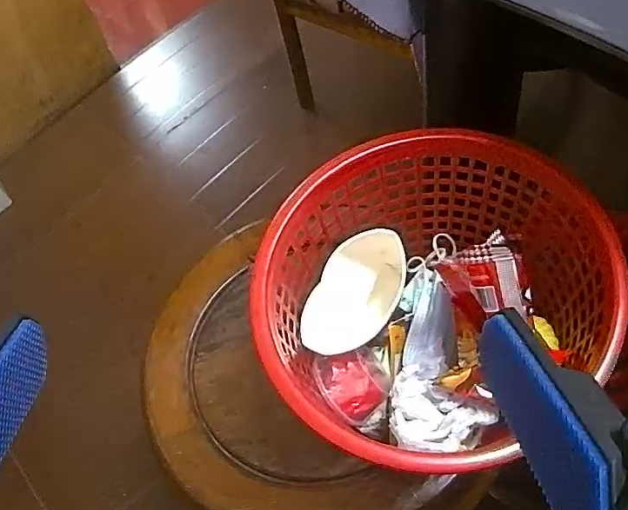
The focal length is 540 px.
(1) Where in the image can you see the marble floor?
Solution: Marble floor not visible.
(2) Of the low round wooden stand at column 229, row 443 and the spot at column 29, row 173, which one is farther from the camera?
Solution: spot at column 29, row 173
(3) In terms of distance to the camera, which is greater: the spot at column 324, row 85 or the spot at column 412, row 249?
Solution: spot at column 324, row 85
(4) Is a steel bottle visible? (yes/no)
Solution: No.
